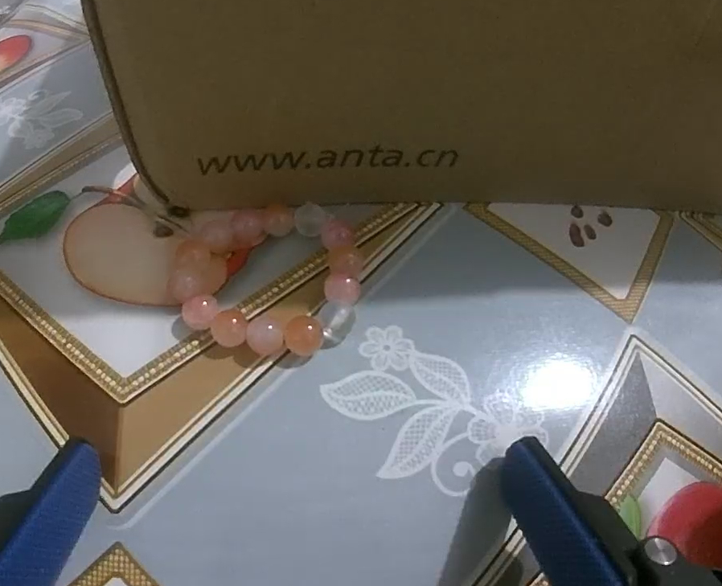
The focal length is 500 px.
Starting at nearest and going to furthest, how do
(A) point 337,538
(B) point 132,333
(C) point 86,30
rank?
(A) point 337,538
(B) point 132,333
(C) point 86,30

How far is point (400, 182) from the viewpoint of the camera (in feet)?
0.499

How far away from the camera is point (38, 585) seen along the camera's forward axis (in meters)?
0.063

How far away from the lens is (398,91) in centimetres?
12.1

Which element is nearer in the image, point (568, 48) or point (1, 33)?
point (568, 48)

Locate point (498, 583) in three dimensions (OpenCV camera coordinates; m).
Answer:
(0.035, 0.068, 0.100)

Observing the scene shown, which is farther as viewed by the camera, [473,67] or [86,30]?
[86,30]

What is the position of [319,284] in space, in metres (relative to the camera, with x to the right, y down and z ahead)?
(-0.012, -0.002, 0.141)

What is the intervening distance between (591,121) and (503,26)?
0.155 ft

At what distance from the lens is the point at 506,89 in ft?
0.402

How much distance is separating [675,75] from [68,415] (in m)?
0.200

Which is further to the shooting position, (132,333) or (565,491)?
(132,333)

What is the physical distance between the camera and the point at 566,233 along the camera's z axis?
161 millimetres

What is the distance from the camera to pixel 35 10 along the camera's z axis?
245 millimetres

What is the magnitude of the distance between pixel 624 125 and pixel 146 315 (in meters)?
0.157

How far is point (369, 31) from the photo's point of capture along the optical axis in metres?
0.104

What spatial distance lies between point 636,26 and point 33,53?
0.286 meters

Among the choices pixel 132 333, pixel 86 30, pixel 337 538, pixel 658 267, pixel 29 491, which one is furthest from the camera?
pixel 86 30

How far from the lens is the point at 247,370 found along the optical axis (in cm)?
12.4

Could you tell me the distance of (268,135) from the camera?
0.424ft

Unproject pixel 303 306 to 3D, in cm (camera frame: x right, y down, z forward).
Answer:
(-1.6, 0.4, 13.7)

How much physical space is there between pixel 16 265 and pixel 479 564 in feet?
0.540

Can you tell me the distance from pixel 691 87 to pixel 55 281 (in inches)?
8.29
